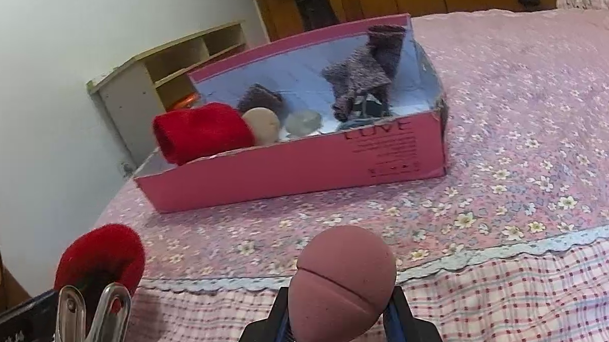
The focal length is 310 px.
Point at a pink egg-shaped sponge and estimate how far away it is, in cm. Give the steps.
Pixel: (339, 289)
Opposite edges: (289, 288), (394, 288)
Apparent span = 394 - 289 = 105 px
Real span ≈ 3.6 cm
Depth = focal length × real span / apparent span = 310 × 3.6 / 105 = 10.6 cm
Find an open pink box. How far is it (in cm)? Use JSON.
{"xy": [302, 175], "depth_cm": 22.2}
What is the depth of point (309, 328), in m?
0.097
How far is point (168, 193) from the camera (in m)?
0.256
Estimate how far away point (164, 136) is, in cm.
24.2
